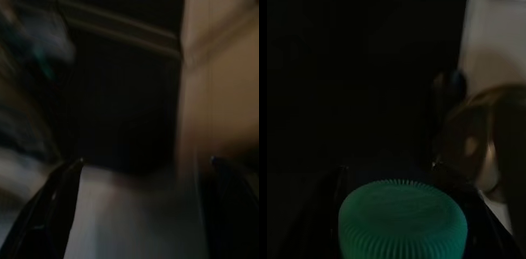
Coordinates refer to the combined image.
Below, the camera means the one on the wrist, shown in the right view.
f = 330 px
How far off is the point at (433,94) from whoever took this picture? 62.4 centimetres
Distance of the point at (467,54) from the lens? 64.3 centimetres
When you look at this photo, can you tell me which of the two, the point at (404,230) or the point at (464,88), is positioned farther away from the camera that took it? the point at (464,88)
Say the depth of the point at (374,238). 6.5 centimetres
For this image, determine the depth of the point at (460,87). 62.4 centimetres
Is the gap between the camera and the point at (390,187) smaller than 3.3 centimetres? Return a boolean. false
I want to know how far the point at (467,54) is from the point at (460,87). 6.7 centimetres
